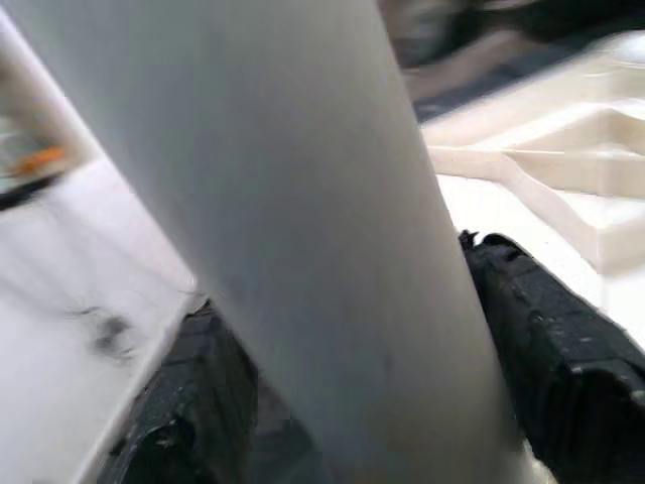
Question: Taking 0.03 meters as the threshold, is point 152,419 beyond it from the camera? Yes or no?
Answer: yes

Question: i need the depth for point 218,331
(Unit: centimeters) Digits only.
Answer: 7

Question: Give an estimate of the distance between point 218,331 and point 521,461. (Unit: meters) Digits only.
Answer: 0.06

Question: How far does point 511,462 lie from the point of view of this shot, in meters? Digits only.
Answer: 0.07

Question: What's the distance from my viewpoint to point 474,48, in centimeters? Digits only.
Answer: 84

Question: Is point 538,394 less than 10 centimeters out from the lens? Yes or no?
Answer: yes

